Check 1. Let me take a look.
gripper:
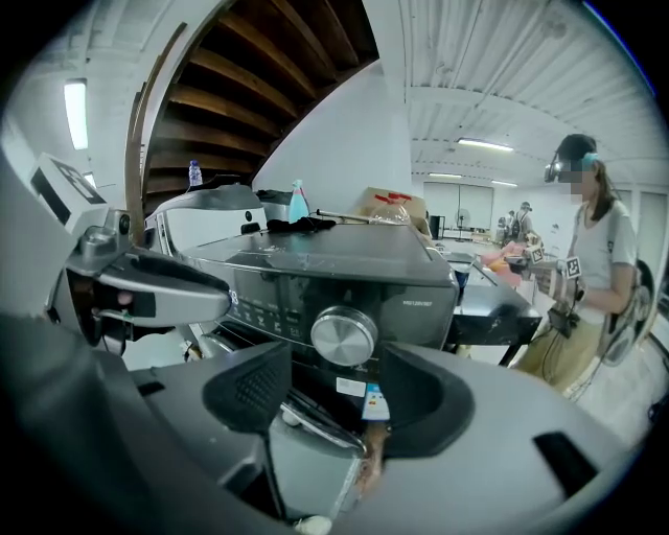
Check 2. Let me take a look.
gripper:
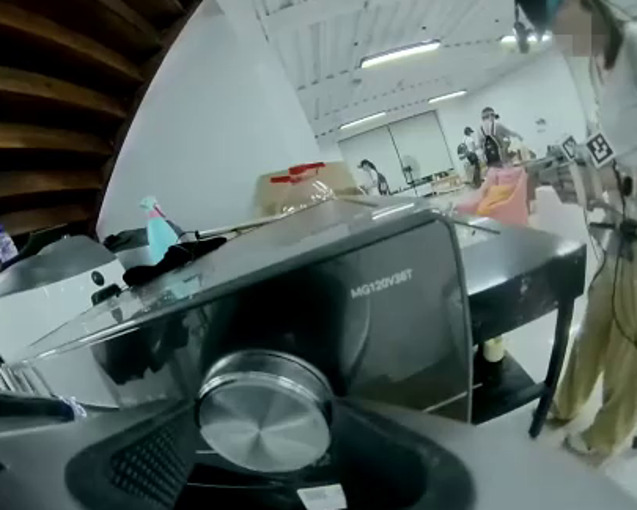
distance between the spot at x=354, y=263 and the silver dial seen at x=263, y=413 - 7.0 centimetres
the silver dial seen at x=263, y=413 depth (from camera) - 8.2 centimetres
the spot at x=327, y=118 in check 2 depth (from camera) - 511.6 centimetres
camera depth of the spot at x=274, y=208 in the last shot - 133.4 centimetres
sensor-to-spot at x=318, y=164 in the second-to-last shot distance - 146.6 centimetres
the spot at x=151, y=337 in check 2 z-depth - 9.7 centimetres
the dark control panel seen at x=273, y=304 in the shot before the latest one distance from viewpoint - 18.0 centimetres
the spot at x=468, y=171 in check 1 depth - 377.6 centimetres
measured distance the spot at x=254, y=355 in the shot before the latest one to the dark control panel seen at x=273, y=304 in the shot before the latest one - 12.2 centimetres
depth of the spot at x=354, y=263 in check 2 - 9.4 centimetres
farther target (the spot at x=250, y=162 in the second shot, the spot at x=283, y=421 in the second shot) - the spot at x=250, y=162 in the second shot
